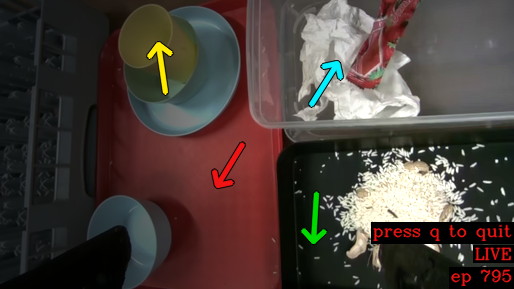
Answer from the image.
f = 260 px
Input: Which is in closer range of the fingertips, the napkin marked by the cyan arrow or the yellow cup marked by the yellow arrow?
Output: the napkin
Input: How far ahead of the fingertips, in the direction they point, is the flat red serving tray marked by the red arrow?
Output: 0.218m
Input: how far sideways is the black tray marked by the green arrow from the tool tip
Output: right 0.066m
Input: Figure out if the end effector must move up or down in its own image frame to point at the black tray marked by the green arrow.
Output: down
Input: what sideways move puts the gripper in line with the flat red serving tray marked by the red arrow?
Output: left 0.050m
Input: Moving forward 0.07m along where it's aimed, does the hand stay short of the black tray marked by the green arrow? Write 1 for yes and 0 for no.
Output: 1
